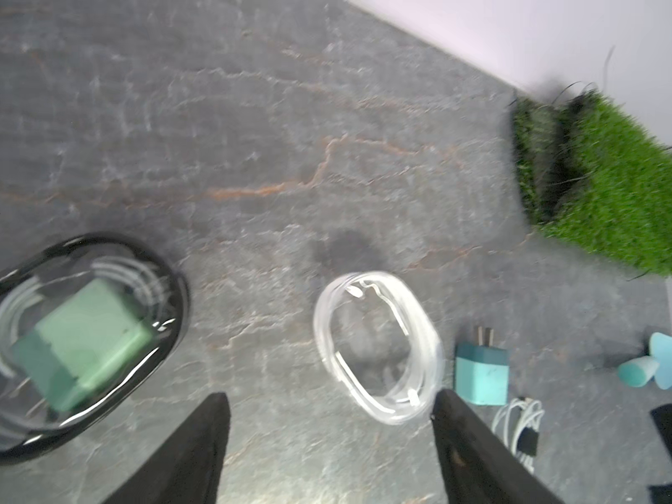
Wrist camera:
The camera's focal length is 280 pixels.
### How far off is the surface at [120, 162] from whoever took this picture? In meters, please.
0.171 meters, roughly.

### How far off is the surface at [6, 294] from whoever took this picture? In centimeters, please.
Maybe 12.7 centimeters.

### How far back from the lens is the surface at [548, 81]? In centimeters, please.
It's about 36.0 centimeters away.

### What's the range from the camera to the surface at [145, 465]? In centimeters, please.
Maybe 6.4 centimeters.

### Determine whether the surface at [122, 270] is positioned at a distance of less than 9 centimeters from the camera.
No.

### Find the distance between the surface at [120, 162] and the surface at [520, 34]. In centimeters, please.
Roughly 40.8 centimeters in a straight line.

